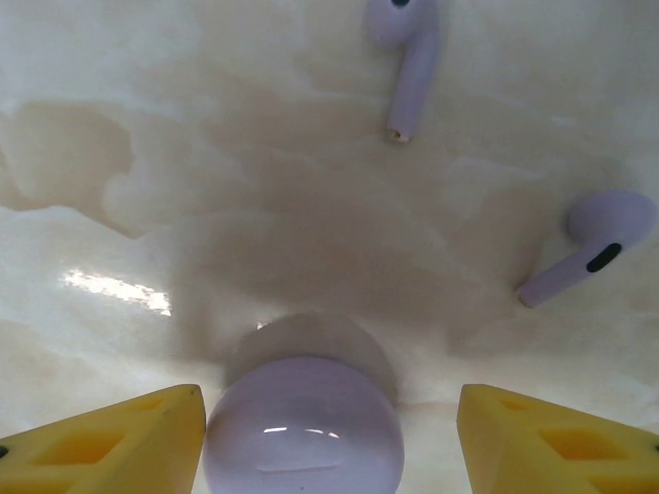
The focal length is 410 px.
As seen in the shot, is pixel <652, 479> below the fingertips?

yes

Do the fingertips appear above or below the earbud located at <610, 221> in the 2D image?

below

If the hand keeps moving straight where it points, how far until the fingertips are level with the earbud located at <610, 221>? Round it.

1cm

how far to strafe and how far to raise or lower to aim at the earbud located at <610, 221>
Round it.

6cm right; 4cm up

